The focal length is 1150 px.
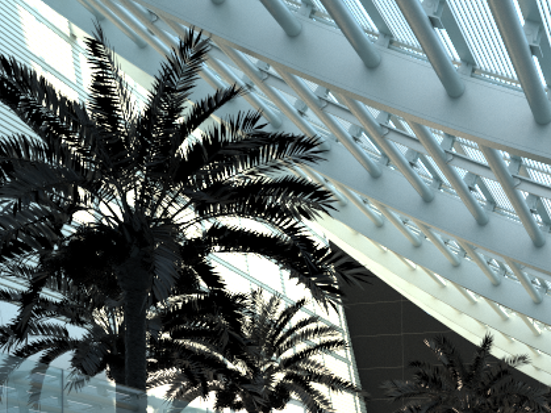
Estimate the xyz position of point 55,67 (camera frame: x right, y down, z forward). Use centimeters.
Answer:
(-476, -287, 2752)

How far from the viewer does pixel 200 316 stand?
20.6m

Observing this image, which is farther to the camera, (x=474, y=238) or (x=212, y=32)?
(x=474, y=238)

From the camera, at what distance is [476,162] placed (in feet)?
49.4

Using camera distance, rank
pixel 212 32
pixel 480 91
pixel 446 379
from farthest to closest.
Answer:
pixel 446 379 > pixel 212 32 > pixel 480 91

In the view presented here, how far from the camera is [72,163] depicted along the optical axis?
505 inches

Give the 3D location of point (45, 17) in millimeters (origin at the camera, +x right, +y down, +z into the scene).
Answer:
(-4999, -3953, 27923)

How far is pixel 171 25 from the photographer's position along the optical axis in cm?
1617

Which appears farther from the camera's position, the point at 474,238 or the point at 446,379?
the point at 446,379

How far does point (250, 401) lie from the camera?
24.8 meters

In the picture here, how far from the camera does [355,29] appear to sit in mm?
11712

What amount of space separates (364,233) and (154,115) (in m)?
12.0

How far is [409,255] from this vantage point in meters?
24.6

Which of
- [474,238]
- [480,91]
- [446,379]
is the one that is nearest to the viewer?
[480,91]

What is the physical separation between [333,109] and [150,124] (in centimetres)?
353

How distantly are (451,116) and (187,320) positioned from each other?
8334 millimetres

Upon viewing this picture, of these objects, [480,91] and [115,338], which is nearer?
[480,91]

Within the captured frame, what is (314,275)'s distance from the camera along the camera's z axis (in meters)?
12.6

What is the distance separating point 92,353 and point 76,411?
972 centimetres

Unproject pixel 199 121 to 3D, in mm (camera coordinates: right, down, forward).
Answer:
(-869, -937, 14279)

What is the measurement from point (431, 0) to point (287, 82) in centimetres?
463

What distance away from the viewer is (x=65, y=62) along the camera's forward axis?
28.2 metres

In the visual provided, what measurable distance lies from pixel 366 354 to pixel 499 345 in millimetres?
9189
